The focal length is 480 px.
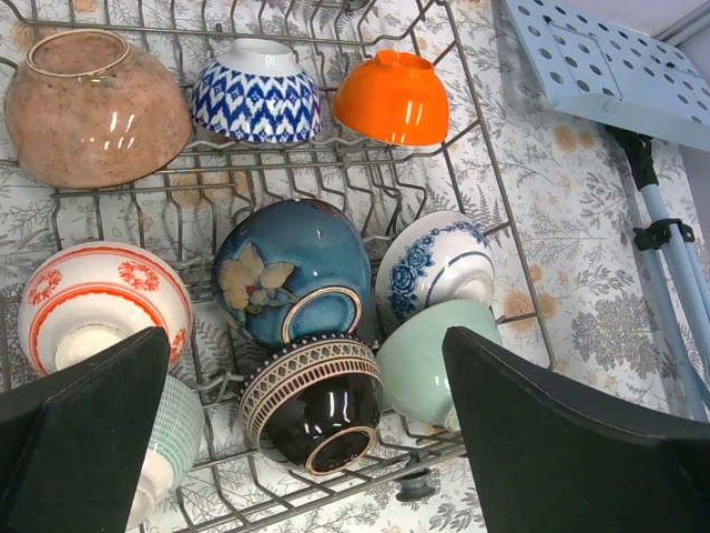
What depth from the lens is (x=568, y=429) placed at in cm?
8.2

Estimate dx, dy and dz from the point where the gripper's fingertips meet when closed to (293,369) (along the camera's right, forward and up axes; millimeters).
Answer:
(-26, 162, -47)

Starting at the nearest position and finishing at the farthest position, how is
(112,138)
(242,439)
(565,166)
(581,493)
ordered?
1. (581,493)
2. (112,138)
3. (242,439)
4. (565,166)

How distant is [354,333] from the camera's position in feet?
1.174

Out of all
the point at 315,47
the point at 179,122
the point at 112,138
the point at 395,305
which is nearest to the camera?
the point at 112,138

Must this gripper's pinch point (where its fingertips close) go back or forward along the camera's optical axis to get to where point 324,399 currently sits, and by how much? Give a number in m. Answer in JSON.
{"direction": "forward", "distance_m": 0.159}

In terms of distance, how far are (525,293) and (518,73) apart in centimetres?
30.3

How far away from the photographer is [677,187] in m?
0.737

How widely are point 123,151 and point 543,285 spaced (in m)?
0.462

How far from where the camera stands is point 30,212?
0.347 m

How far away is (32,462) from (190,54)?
1.478 ft

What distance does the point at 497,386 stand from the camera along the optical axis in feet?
0.365

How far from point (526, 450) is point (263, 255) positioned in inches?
9.41

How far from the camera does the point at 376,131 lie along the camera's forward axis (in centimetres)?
42.6

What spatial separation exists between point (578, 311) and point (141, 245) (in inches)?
19.10

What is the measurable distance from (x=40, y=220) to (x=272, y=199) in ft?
0.630

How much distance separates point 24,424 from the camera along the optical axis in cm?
7.1

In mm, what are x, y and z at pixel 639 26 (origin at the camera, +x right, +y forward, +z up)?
(462, 816, 392)

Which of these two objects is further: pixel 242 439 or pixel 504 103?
pixel 504 103

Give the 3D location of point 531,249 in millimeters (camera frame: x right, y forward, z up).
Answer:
(204, 573, 20)

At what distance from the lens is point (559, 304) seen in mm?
569

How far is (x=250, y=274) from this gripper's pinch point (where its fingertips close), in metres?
0.175

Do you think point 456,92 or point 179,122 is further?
point 456,92

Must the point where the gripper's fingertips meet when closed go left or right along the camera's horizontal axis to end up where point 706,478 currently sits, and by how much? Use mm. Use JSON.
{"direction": "right", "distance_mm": 54}

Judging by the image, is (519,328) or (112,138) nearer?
(112,138)

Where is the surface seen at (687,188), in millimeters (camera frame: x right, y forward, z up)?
(491, 746, 116)

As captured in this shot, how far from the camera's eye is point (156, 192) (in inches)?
15.55
